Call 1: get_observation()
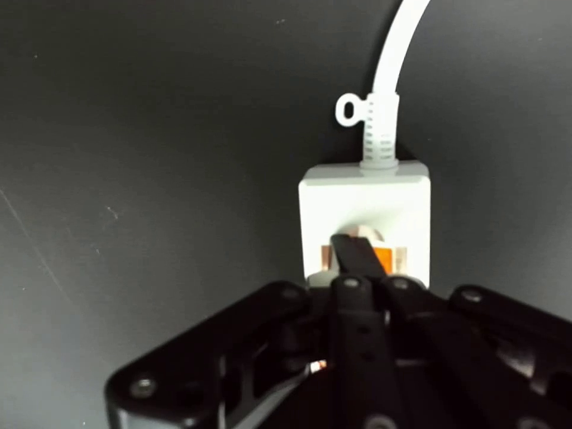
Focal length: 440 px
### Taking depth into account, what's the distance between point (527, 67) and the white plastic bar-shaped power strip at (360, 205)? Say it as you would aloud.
nine centimetres

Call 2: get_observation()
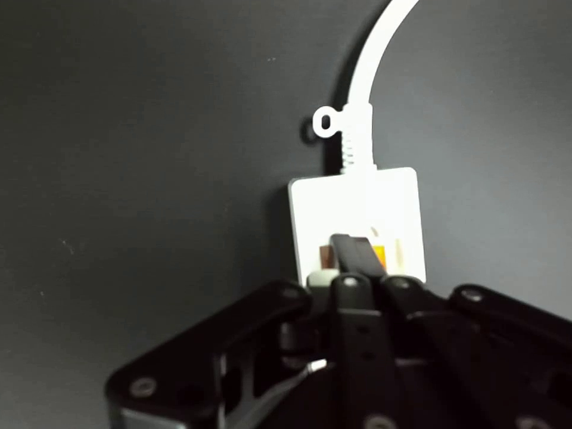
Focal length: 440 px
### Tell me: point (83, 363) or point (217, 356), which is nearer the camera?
point (217, 356)

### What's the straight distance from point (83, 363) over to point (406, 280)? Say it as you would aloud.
seventeen centimetres

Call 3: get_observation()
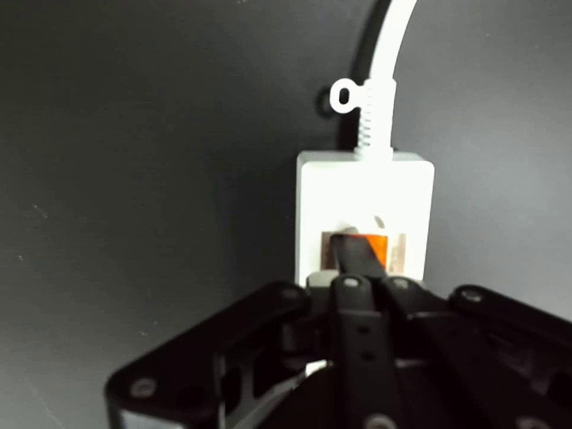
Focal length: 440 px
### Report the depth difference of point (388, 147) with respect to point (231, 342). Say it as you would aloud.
eight centimetres

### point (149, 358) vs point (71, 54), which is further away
point (71, 54)

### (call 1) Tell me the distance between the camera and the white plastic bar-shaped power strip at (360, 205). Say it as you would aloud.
eighteen centimetres

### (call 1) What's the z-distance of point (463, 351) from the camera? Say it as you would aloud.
nine centimetres

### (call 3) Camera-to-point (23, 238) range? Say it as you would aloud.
twenty-one centimetres

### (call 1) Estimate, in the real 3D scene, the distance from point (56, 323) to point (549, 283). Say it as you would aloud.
twenty-seven centimetres

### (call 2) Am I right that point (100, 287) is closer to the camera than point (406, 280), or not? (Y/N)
N

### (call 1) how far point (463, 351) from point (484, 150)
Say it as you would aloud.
twelve centimetres

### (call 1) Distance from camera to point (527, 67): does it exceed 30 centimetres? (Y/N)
N

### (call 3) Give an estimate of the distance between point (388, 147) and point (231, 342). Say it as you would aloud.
twelve centimetres

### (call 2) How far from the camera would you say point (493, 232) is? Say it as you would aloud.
twenty-one centimetres

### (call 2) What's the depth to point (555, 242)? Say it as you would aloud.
twenty-one centimetres

